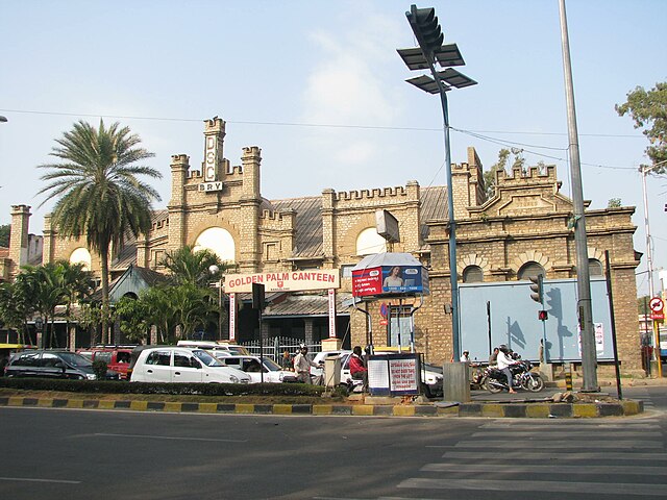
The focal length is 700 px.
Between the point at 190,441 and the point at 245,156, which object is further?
the point at 245,156

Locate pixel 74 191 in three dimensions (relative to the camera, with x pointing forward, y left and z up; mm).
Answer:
(35750, 13297, 3023)

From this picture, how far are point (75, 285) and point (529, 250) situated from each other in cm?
2706

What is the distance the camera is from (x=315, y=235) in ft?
152

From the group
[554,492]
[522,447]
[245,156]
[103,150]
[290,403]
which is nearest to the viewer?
[554,492]

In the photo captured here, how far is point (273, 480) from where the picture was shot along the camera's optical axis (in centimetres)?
809

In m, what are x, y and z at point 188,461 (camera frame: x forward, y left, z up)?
(9.42, 1.97, -2.87)

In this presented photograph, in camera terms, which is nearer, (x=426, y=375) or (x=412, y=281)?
(x=412, y=281)

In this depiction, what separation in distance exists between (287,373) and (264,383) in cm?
346

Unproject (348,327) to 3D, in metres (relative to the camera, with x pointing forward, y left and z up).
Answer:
(40.66, -0.88, -4.53)

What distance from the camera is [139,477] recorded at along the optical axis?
27.5 ft

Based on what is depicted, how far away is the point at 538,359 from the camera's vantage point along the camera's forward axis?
94.8ft

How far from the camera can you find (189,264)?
39438 mm

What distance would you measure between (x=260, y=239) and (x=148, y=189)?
9.44m

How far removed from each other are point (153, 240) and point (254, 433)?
121 ft

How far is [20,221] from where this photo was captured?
53375mm

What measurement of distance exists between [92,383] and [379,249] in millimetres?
25445

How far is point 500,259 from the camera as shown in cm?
3122

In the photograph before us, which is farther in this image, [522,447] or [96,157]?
[96,157]

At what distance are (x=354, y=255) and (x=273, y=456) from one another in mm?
33014

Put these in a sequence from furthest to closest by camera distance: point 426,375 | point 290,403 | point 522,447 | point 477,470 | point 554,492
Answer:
point 426,375
point 290,403
point 522,447
point 477,470
point 554,492

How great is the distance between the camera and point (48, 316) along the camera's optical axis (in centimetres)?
4188

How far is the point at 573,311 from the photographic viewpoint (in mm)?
28594
